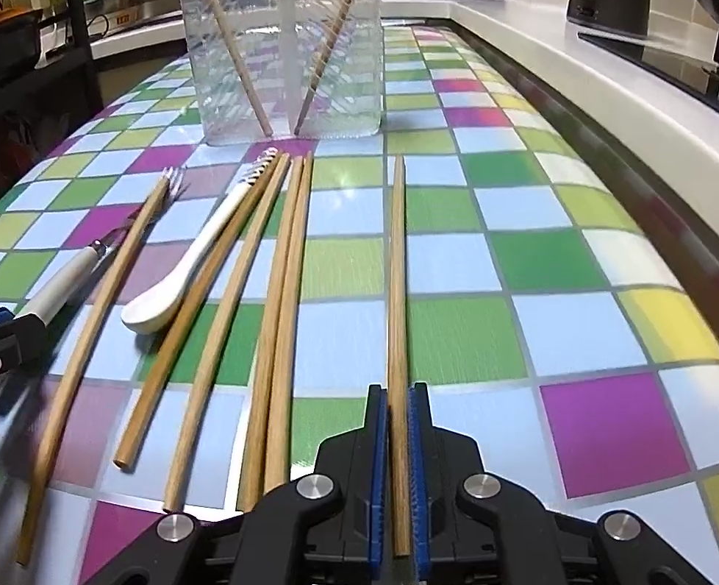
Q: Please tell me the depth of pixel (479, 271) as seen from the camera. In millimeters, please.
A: 199 mm
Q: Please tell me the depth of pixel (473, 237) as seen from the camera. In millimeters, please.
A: 218 mm
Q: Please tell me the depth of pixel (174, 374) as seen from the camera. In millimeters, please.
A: 162 mm
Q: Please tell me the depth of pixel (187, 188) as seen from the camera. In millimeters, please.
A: 280 mm
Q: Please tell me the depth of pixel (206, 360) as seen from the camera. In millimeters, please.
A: 161 mm
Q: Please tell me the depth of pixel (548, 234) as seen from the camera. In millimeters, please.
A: 216 mm
